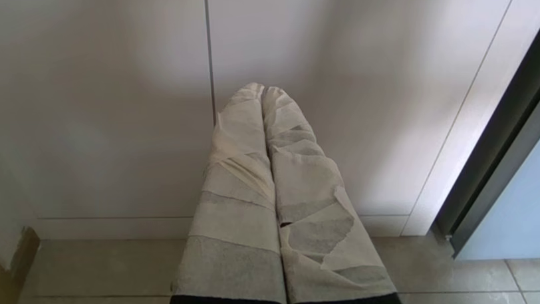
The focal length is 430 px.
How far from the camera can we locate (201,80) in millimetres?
736

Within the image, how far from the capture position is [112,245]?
109.9cm

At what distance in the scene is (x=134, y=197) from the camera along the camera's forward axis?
3.226 ft

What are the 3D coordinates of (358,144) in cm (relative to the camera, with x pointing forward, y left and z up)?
(89.7, -17.0, 1.8)

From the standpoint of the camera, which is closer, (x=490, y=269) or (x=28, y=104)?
(x=28, y=104)

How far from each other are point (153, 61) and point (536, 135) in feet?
2.19

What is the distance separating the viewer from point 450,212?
110.9 centimetres

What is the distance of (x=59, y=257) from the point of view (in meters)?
1.07

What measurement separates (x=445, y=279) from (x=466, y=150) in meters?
0.35

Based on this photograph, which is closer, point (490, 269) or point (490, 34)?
point (490, 34)

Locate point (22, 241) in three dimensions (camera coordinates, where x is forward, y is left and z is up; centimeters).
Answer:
(101.2, 60.0, -21.8)

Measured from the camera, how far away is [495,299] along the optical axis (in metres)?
1.09

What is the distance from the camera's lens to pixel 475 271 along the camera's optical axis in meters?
1.13

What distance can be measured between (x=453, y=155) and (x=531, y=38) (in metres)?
0.29

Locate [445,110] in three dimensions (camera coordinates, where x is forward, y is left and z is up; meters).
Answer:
(0.847, -0.321, 0.079)

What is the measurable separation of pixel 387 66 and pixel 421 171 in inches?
12.70

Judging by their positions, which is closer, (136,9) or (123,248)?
(136,9)

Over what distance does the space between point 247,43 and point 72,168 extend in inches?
18.67

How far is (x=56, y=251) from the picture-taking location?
1.08 m

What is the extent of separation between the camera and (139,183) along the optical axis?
0.94m

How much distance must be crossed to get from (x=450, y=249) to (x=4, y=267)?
41.73 inches
